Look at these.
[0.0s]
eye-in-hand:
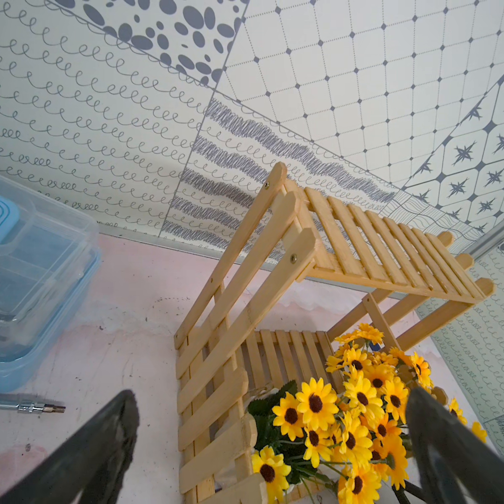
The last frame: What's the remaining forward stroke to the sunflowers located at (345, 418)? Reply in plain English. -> The gripper's remaining advance to be level with the sunflowers located at (345, 418) is 8.8 cm.
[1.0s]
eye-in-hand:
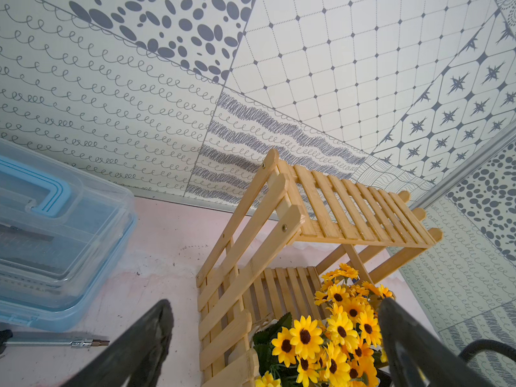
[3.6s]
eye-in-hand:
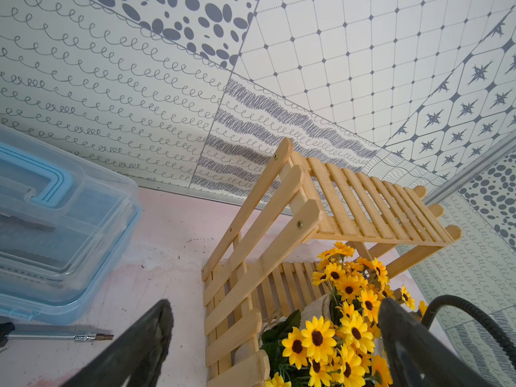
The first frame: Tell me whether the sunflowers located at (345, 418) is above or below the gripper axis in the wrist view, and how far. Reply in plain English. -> In gripper coordinates, the vertical delta from the gripper's pointing axis to the sunflowers located at (345, 418) is 14.0 cm down.
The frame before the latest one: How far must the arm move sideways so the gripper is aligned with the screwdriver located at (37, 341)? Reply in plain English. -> Seen from the wrist camera, the screwdriver located at (37, 341) is offset from the fingertips by 27.9 cm left.
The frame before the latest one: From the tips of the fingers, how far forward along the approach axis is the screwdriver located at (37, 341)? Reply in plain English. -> Looking down the gripper's axis, the fingertips are behind the screwdriver located at (37, 341) by 8.8 cm.
